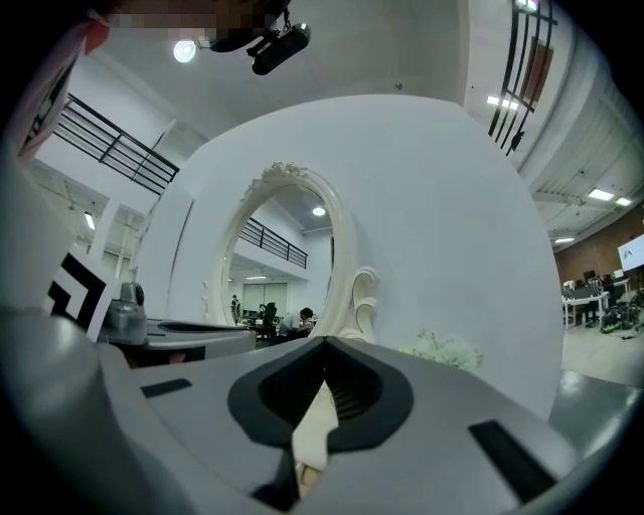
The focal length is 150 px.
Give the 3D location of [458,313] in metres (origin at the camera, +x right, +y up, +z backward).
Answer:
(0.282, -0.111, -0.246)

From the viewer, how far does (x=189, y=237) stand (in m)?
0.792

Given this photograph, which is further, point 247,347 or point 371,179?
point 371,179

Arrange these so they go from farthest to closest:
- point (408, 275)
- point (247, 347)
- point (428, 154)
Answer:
point (428, 154)
point (408, 275)
point (247, 347)

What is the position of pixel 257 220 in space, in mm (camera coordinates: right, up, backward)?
(-261, 154, -552)

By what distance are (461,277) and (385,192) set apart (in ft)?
0.934

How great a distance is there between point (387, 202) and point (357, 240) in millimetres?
137

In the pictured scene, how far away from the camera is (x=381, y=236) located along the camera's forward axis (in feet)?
1.152

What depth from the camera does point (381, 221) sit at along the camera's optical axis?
362 mm

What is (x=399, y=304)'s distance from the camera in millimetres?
294

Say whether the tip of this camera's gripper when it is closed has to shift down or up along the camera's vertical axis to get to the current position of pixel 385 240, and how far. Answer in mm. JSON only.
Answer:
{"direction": "up", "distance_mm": 99}

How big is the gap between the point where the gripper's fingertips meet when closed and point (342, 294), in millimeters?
206

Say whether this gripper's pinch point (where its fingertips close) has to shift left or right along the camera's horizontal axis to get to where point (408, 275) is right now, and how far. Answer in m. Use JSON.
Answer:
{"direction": "right", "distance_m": 0.191}

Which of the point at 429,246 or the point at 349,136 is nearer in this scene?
the point at 429,246

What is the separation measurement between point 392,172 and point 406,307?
0.378 meters

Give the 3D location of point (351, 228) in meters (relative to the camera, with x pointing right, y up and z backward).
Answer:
(0.066, 0.075, -0.353)

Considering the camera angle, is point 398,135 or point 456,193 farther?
point 398,135

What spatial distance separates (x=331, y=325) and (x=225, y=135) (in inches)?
84.91

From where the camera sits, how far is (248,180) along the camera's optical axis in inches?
26.18

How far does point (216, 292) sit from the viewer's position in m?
0.476

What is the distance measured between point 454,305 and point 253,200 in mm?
700

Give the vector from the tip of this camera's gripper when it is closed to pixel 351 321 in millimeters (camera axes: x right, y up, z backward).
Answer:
(63, -71, -186)

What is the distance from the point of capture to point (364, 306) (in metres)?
0.285

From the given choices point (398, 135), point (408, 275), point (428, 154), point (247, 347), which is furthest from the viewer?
point (398, 135)

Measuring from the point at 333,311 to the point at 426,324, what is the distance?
19.6 centimetres

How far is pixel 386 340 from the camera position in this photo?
0.918 ft

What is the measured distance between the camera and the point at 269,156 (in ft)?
2.161
